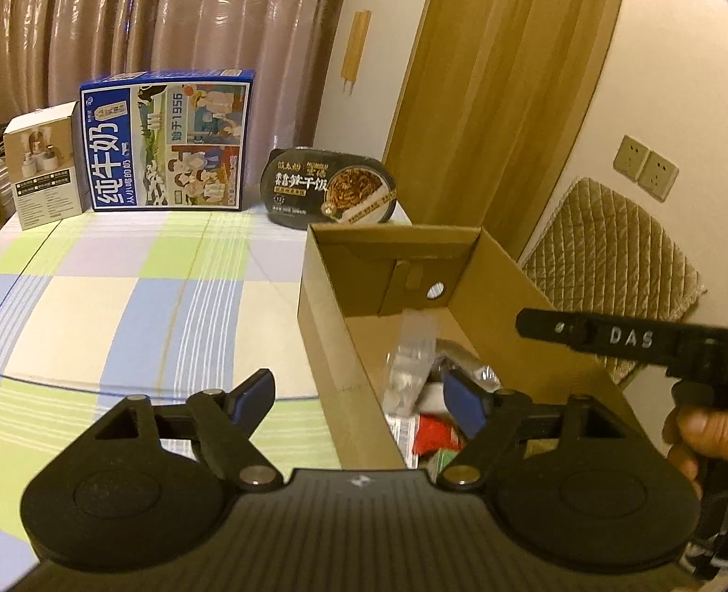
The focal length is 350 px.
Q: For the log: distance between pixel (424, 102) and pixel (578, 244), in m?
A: About 0.468 meters
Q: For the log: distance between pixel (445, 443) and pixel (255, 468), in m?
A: About 0.247 meters
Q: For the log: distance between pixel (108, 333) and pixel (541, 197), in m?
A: About 0.974 meters
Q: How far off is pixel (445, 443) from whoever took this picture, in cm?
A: About 27.3 centimeters
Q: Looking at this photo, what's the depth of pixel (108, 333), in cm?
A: About 31.3 centimeters
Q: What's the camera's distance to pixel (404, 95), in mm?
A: About 570 millimeters
